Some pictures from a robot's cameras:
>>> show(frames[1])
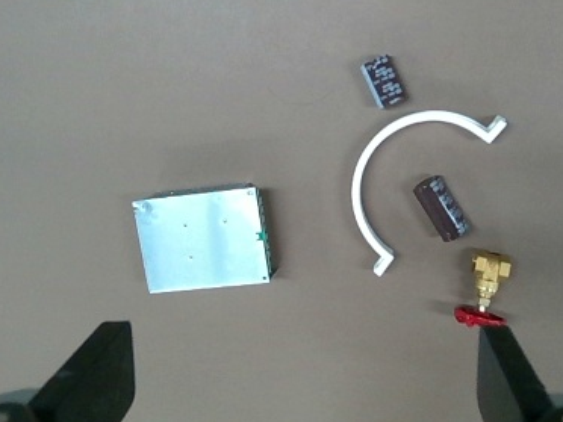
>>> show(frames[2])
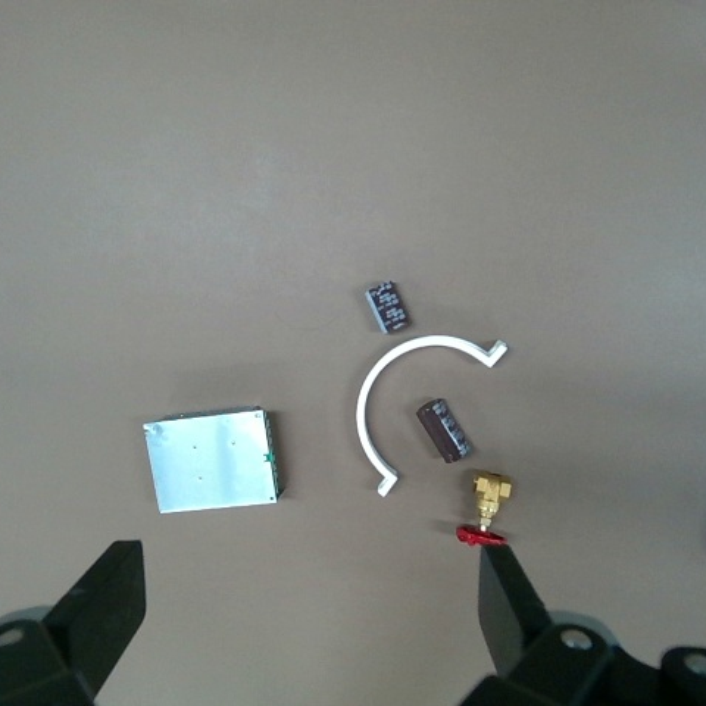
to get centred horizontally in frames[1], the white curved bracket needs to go left.
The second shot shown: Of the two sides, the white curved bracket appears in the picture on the right.
